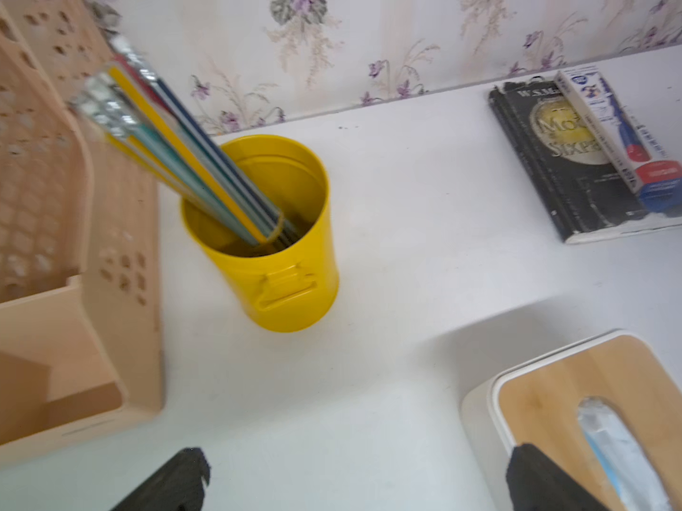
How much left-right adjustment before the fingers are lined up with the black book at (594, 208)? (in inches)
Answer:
Probably 9.2 inches right.
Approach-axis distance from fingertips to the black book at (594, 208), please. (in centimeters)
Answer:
25.2 centimeters in the pointing direction.
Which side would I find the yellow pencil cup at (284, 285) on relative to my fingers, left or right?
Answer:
For the yellow pencil cup at (284, 285), it's left.
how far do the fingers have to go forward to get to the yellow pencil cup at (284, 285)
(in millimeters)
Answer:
About 117 millimeters along the axis.
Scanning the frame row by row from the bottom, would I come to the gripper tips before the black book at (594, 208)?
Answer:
Yes.
